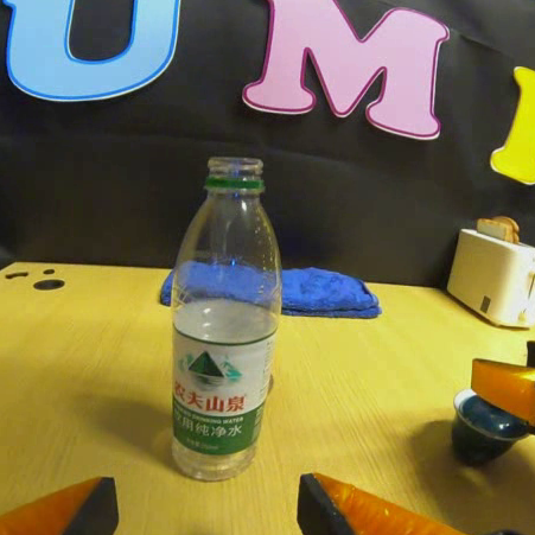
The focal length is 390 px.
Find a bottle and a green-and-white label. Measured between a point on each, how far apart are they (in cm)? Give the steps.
Bottle: at (224, 299), depth ≈ 19.5 cm
Green-and-white label: at (220, 370), depth ≈ 20.6 cm
Gap across the image ≈ 4.3 cm
Depth gap = 20.6 − 19.5 = 1.1 cm
Straight-line distance = √(gap across the image² + depth gap²) = √(4.3² + 1.1²) = 4.4 cm
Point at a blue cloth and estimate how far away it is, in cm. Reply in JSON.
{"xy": [319, 293], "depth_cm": 58.5}
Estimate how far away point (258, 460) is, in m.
0.275
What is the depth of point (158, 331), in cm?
47.2
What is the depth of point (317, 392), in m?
0.371
